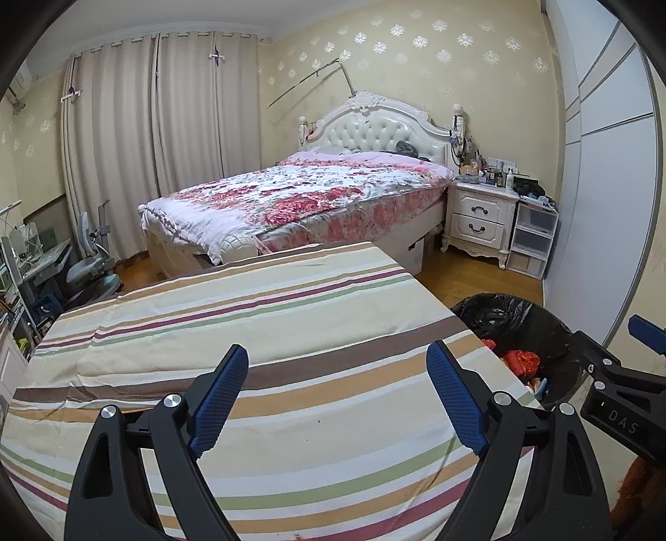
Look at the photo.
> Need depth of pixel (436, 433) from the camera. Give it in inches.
About 6.8 in
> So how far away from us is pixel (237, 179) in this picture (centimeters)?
About 175.2 cm
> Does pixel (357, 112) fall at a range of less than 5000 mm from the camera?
Yes
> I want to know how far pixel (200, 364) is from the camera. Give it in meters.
About 0.250 m
